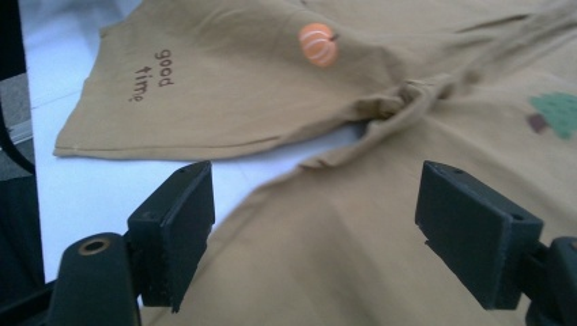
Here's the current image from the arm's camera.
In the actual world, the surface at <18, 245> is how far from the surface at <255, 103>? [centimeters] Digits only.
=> 23.3
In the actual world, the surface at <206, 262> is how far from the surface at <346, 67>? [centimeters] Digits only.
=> 14.0
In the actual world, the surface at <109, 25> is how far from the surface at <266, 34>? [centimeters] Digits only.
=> 16.0
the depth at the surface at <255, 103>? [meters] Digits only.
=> 0.200
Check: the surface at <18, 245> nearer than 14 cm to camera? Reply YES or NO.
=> NO
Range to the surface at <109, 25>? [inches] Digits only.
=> 10.3
